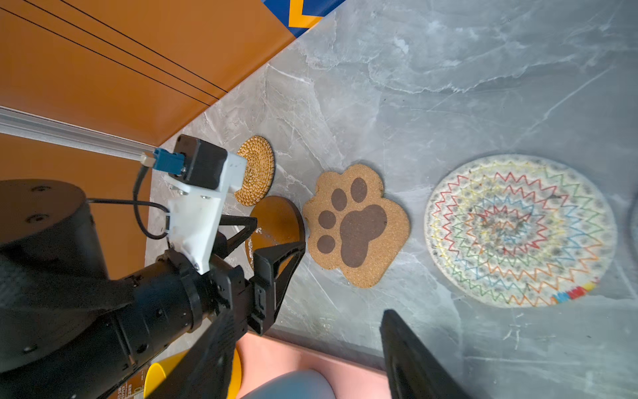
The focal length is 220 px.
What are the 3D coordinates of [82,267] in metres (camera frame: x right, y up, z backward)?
(-0.108, -0.033, -0.105)

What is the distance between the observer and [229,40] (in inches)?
14.70

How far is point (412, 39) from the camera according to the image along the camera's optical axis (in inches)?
9.13

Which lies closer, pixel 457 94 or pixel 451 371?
pixel 451 371

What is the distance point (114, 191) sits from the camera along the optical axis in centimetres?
64.8

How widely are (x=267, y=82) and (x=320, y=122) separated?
0.477 feet

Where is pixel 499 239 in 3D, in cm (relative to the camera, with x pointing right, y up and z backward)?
(14.0, -3.2, -16.6)

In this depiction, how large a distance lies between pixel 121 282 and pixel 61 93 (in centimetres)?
58.1

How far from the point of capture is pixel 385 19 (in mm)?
254

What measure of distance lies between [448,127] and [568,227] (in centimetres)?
10.5

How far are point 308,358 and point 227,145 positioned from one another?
35.1 centimetres

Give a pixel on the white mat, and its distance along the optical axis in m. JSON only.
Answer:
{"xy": [517, 231], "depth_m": 0.161}

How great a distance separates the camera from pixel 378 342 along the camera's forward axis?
8.49 inches

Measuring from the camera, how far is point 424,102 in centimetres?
21.7

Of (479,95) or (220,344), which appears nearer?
(220,344)

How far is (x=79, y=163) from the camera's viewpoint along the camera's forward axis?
1.964ft

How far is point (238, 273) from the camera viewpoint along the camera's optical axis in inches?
6.51

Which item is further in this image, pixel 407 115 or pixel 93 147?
pixel 93 147
